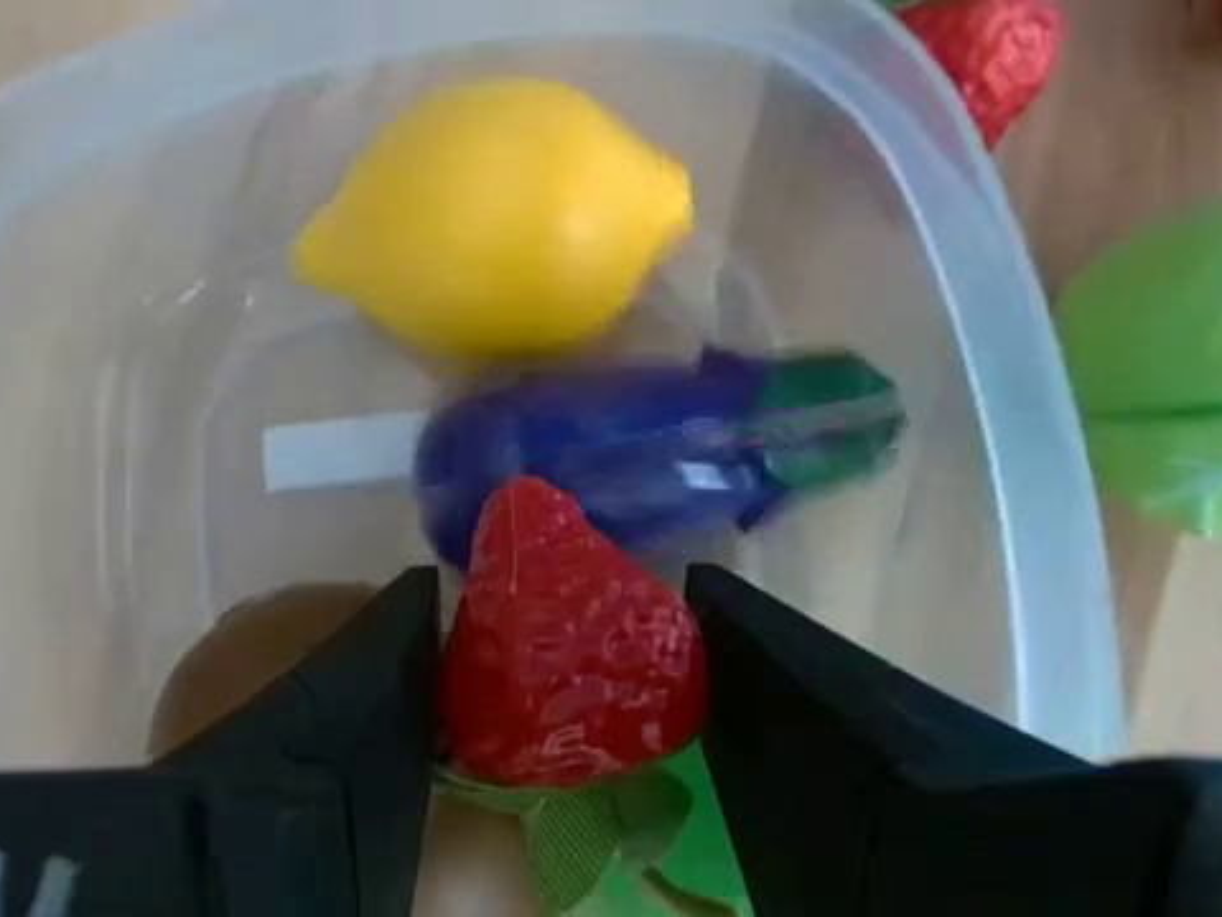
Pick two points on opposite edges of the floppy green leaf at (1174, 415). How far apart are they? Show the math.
True size ≈ 4.5 cm
Edges: (1174, 217), (1174, 526)
Size in the image = 526 - 217 = 309 px
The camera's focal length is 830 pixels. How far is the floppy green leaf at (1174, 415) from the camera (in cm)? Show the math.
Distance from the camera = focal length * true size / size in the image = 830 * 4.5 / 309 = 12.1 cm
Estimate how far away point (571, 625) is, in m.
0.08
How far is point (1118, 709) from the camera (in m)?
0.14
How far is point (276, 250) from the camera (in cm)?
16.2
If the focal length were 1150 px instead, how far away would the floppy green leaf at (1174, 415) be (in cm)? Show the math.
Distance from the camera = focal length * true size / size in the image = 1150 * 4.5 / 309 = 16.7 cm
